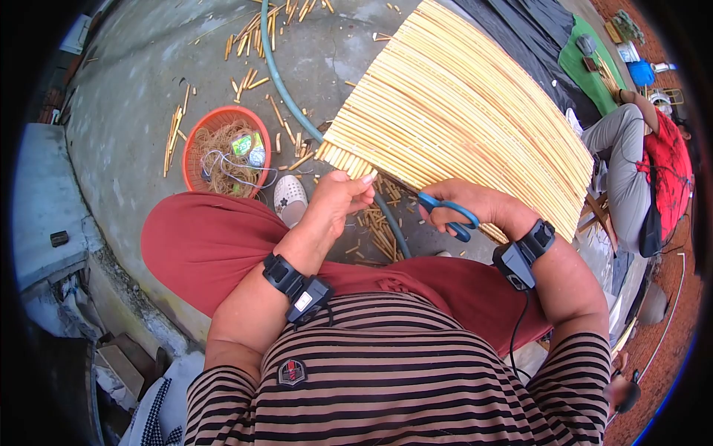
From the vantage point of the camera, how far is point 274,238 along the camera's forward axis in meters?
0.34

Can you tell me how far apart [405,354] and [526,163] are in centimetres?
40.5

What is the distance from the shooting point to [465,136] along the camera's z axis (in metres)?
0.33

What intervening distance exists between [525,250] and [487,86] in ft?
0.98

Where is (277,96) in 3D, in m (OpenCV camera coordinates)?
(-0.247, -0.368, 0.558)

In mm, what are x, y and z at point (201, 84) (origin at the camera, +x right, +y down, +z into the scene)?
(-530, -456, 511)

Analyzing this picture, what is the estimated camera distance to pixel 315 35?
20.90 inches

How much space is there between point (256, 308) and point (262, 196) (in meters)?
0.34

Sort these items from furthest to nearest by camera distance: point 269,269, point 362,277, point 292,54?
point 292,54, point 362,277, point 269,269

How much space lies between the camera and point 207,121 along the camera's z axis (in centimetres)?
49.6

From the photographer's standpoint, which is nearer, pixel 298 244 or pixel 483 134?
pixel 298 244

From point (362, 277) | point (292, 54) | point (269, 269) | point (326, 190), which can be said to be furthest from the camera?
point (292, 54)

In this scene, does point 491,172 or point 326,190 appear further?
point 491,172

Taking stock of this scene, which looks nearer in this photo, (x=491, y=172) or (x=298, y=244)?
(x=298, y=244)

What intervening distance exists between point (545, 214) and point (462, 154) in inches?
9.95

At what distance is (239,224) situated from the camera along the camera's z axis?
285 millimetres

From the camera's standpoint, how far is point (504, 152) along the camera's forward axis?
0.34m

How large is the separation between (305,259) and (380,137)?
205 mm

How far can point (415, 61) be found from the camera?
0.30 meters

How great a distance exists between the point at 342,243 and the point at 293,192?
20.4 centimetres

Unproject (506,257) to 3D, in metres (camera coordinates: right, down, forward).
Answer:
(0.170, 0.041, 0.227)

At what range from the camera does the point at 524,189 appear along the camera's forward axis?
1.177 feet

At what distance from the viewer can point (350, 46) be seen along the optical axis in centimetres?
54.7
